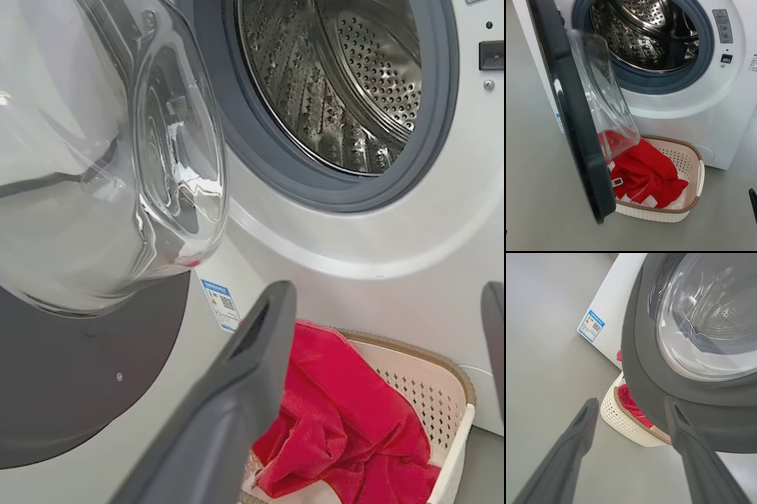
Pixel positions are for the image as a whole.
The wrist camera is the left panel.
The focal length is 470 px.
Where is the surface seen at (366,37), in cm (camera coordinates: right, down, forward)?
(17.3, -33.5, 69.9)

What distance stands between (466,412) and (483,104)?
299 millimetres

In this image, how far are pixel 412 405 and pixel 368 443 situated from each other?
0.088 m

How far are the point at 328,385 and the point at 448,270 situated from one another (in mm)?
202

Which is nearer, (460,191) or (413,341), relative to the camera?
(460,191)

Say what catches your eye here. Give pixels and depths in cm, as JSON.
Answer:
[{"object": "basket", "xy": [447, 411], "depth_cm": 51.6}]

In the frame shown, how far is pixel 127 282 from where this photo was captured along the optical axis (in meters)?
0.376

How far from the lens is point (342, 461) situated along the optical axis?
19.41 inches

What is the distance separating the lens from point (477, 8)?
310 mm

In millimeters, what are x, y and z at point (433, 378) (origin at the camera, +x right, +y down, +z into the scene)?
(205, 147, 521)

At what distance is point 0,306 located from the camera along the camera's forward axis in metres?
0.319

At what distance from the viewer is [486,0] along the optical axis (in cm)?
30.2

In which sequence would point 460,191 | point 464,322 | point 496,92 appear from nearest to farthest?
1. point 496,92
2. point 460,191
3. point 464,322

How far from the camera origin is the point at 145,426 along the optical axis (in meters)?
0.767

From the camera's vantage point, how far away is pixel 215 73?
1.847 feet

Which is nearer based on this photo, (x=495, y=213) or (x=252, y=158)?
(x=495, y=213)

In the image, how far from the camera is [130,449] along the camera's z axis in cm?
74.3

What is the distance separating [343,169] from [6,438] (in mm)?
415
